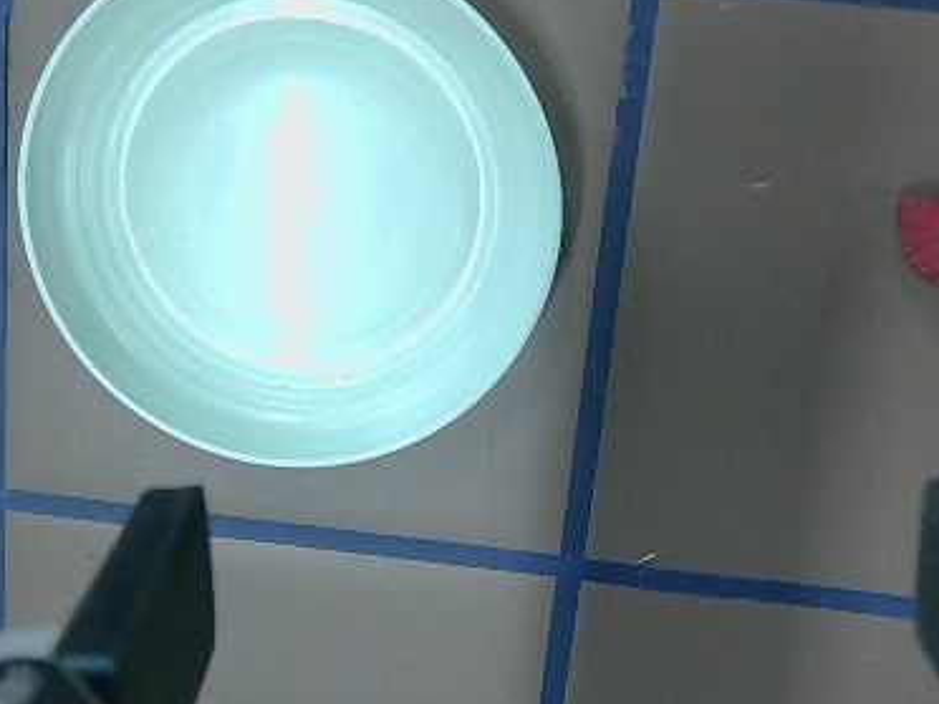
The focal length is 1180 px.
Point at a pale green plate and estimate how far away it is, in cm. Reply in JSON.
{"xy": [291, 200], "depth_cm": 44.2}
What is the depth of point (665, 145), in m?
0.43
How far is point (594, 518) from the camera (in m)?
0.47
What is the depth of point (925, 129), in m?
0.43
